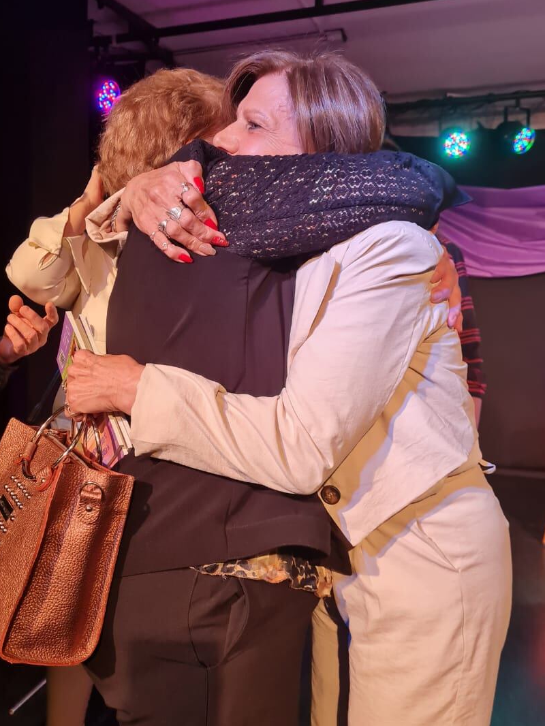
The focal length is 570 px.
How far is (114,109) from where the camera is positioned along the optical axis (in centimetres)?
112

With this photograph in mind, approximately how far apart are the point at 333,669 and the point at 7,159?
277 centimetres

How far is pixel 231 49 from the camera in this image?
14.8 ft

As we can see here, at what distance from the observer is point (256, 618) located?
2.72 ft

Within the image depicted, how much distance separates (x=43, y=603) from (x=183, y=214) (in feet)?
1.96

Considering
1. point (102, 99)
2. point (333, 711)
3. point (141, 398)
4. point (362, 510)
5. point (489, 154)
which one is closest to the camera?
point (141, 398)

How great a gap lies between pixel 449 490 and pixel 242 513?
40 cm

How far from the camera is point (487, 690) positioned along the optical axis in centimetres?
104

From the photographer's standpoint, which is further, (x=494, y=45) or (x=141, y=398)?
(x=494, y=45)

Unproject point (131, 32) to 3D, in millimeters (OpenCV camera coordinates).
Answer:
(-1002, -2343, 3966)

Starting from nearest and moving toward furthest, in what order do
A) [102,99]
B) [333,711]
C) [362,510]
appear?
[362,510] → [333,711] → [102,99]

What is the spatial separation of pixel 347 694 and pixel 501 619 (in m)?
0.43

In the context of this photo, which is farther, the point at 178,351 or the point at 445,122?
the point at 445,122

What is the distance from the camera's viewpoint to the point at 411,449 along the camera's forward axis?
3.11 ft

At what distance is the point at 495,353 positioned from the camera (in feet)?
19.0

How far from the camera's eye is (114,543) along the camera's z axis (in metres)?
0.81

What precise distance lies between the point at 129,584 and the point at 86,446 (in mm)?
235

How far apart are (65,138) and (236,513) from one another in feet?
9.55

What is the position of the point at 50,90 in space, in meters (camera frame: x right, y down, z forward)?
(-1.19, -1.46, 2.98)

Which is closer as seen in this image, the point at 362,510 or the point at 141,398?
the point at 141,398

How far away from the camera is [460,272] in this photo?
2.48m

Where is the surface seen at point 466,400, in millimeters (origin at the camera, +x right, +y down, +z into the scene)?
(357, 68, 1061)

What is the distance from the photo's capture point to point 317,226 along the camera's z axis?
0.82m
